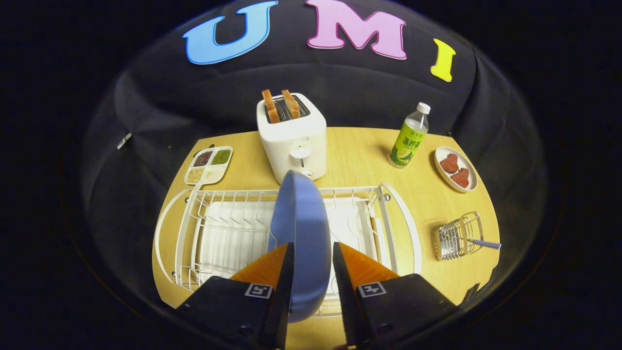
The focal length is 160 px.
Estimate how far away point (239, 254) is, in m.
0.254
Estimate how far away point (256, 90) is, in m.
0.414
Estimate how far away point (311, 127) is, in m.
0.248
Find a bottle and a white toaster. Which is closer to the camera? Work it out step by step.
Bottle: pixel (408, 138), depth ~ 31.6 cm
White toaster: pixel (291, 141), depth ~ 24.4 cm
Depths: 24.4 < 31.6
Closer: white toaster
